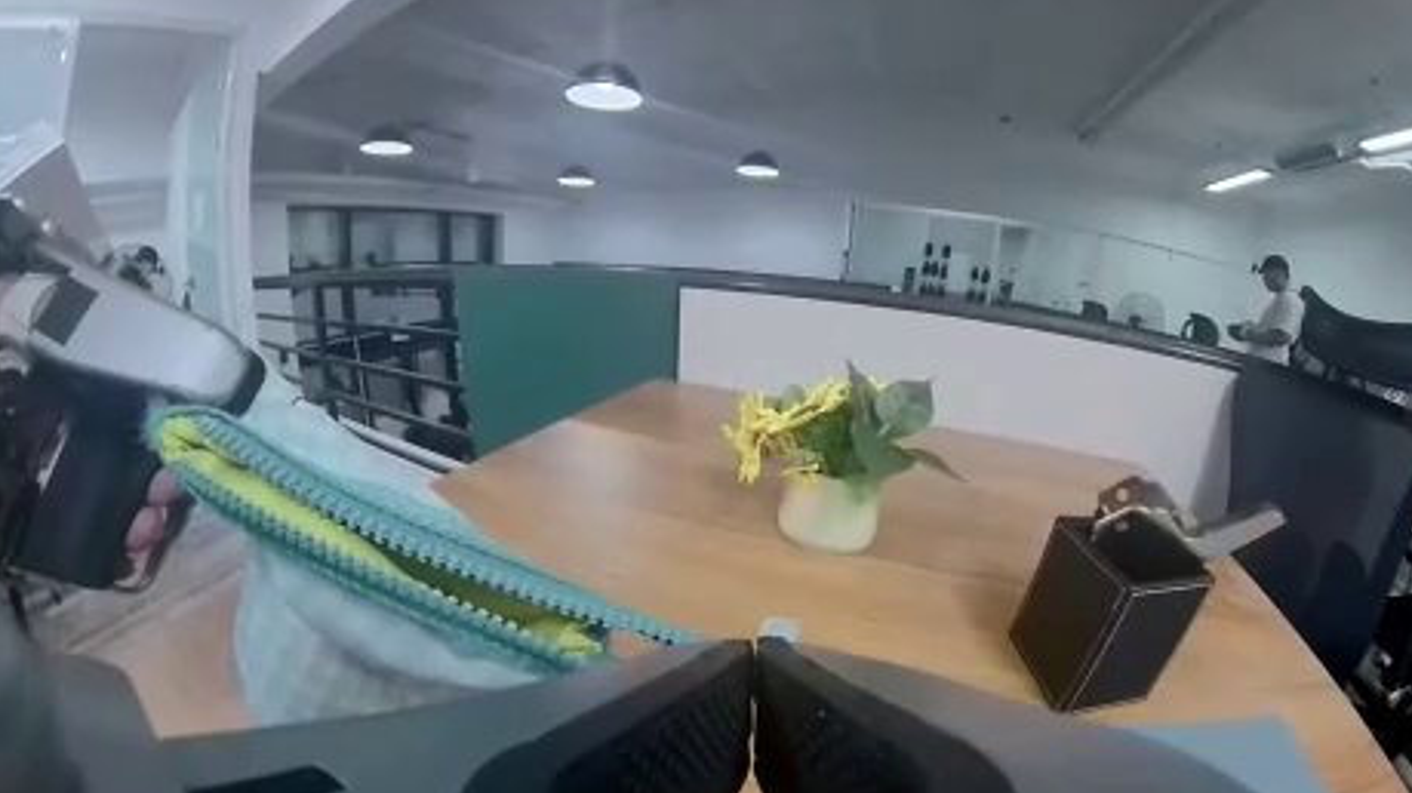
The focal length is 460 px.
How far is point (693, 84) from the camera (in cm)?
399.1
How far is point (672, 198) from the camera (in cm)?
524.7
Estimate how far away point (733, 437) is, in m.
0.506
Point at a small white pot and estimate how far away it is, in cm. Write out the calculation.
Location: (825, 514)
Endpoints: (779, 509), (874, 520)
Size in pixels = √((874 - 779)² + (520 - 509)²) = 96 px
Real size ≈ 9.3 cm
Depth = focal length · real size / size in pixels = 460 · 9.3 / 96 = 44.6 cm
